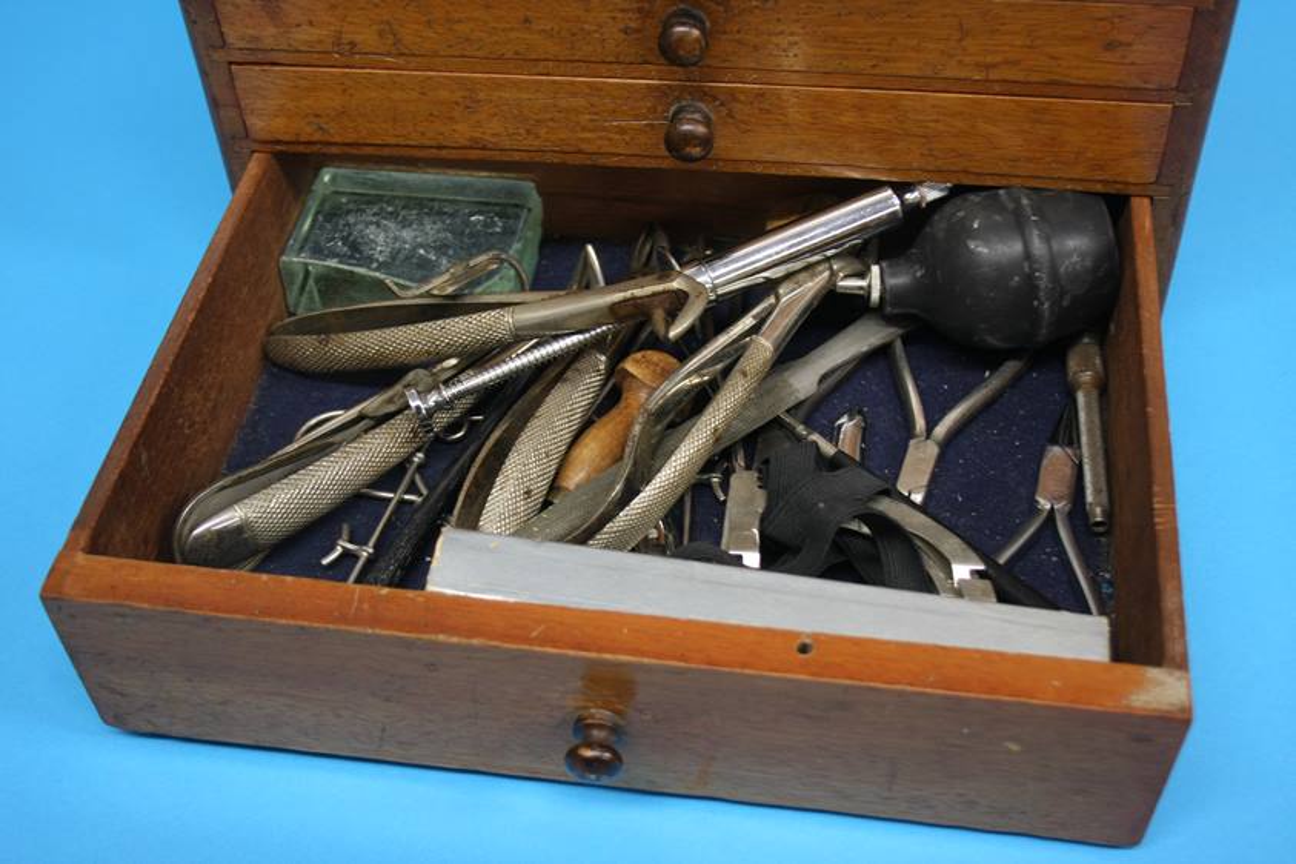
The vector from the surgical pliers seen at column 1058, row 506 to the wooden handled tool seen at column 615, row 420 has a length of 147 mm.
